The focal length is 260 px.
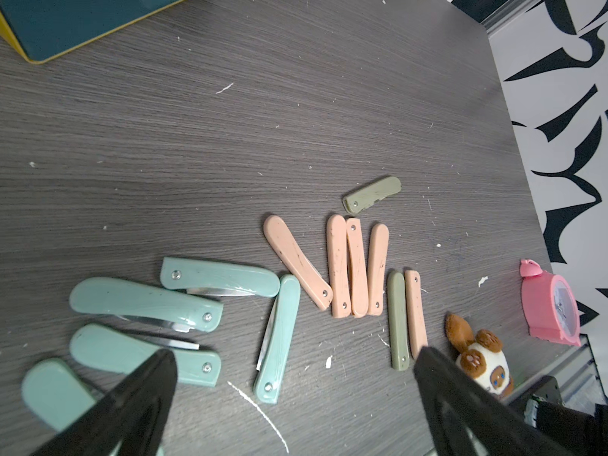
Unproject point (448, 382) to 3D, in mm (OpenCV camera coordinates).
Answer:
(43, 44, 81)

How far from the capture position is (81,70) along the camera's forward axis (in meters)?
0.19

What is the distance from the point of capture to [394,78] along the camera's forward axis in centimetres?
40.8

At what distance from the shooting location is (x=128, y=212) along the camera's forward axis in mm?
186

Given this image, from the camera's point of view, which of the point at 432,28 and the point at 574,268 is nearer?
the point at 432,28

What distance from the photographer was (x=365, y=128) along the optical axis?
13.70 inches

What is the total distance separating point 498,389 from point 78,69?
0.53m

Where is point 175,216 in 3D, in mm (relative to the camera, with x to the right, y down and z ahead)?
(-106, -9, 203)

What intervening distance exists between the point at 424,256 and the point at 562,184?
496 mm

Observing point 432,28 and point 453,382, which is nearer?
point 453,382

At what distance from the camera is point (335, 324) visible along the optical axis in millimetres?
266

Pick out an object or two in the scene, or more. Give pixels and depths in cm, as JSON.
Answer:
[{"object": "mint knives", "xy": [144, 302], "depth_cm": 17.5}]

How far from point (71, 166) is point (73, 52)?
0.290ft

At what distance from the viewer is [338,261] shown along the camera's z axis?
0.890ft

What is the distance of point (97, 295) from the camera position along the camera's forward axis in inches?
6.40

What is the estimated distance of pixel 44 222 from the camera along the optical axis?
16.0 centimetres

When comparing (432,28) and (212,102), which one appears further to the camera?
(432,28)

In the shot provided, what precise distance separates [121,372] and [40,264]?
0.08 m
